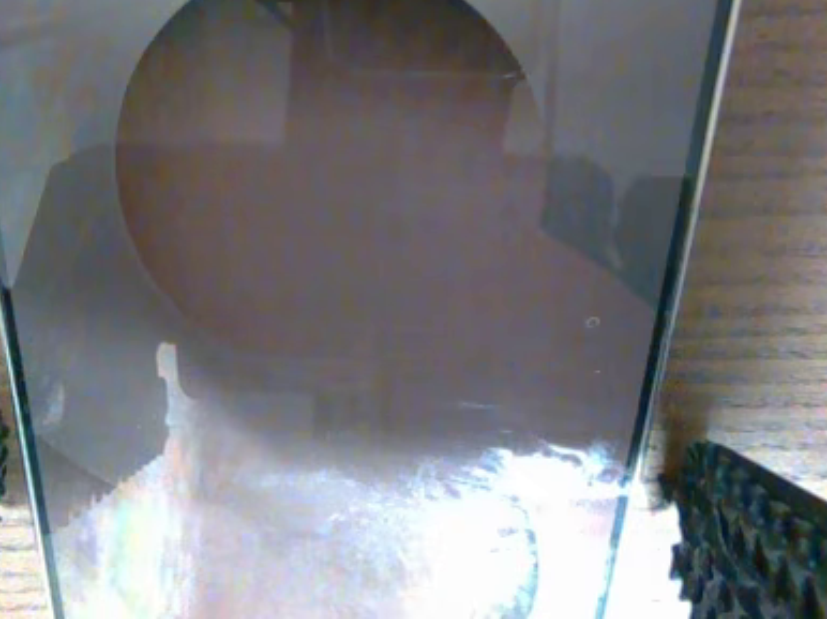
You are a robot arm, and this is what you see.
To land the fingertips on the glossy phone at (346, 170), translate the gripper 0.0 centimeters to the right, 4.4 centimeters up and 0.4 centimeters forward.
